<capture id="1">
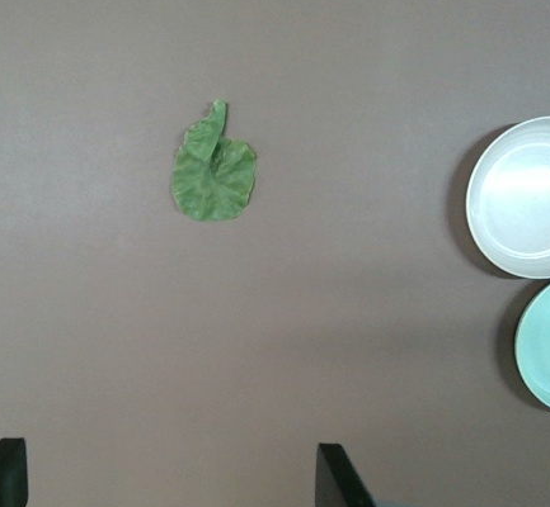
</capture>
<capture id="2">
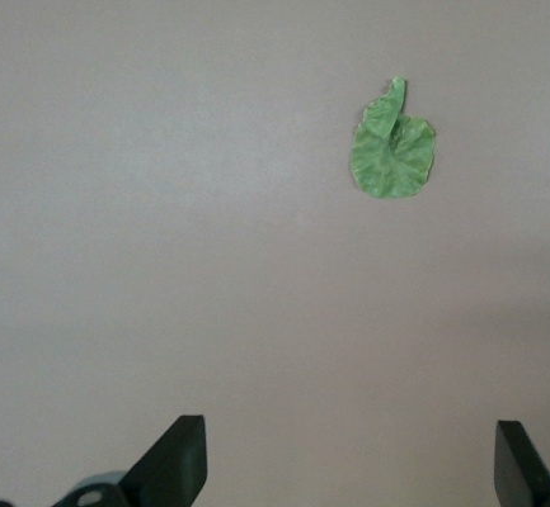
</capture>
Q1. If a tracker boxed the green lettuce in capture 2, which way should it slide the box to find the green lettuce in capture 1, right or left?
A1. Left

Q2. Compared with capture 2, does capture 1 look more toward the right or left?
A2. Right

